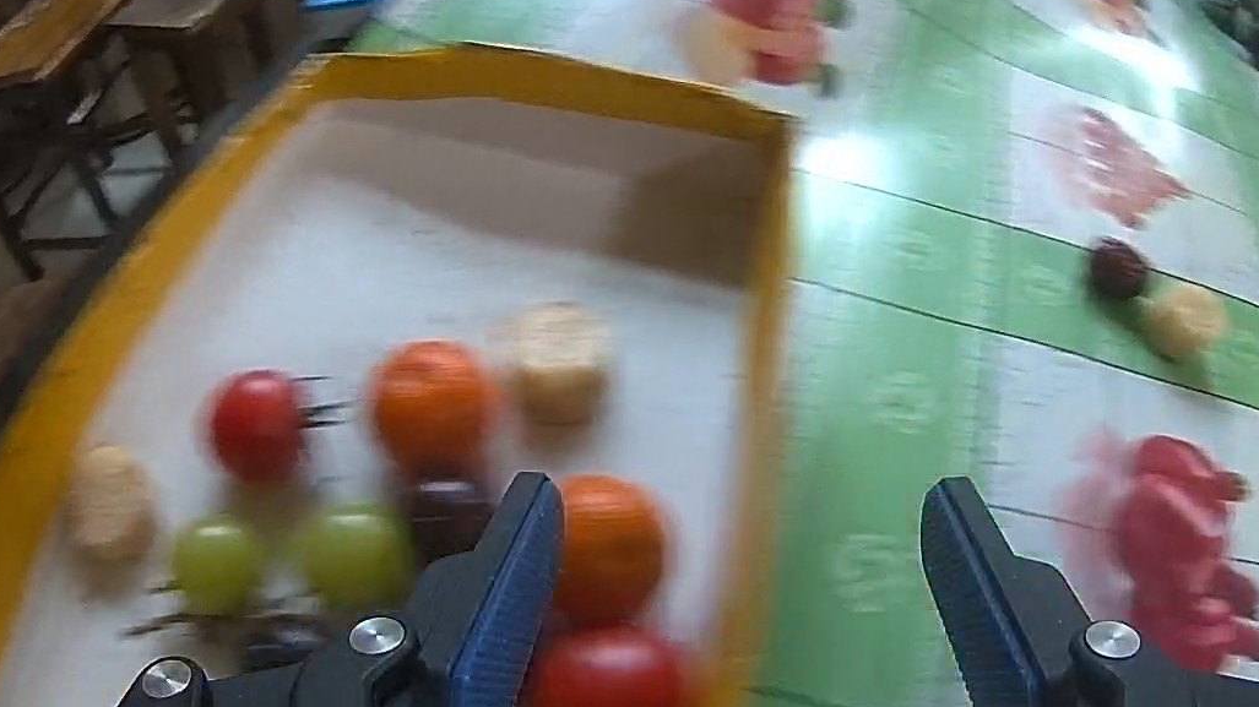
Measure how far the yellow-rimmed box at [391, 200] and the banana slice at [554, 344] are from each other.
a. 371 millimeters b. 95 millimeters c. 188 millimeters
b. 95 millimeters
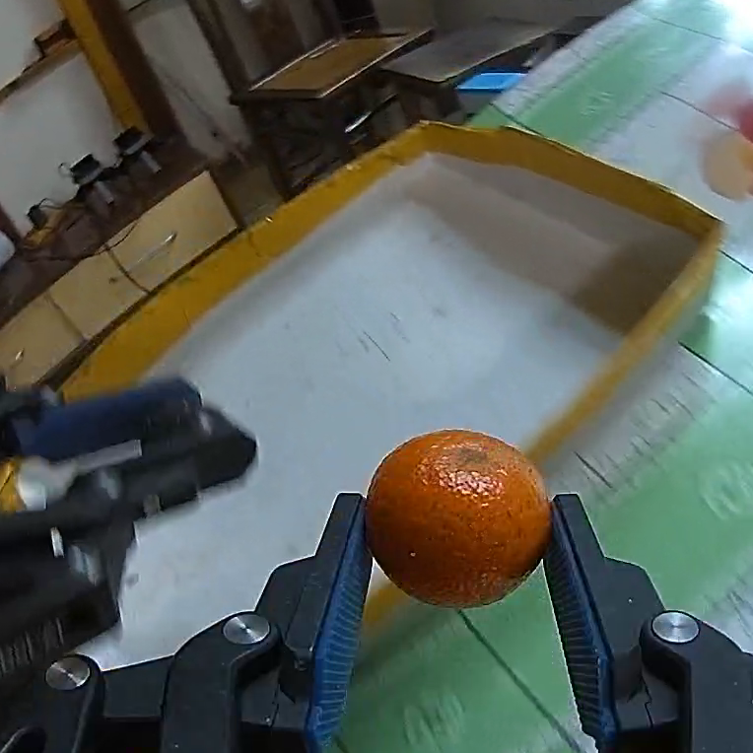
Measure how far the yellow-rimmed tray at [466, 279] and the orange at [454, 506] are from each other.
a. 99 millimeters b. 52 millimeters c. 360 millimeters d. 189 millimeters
d. 189 millimeters
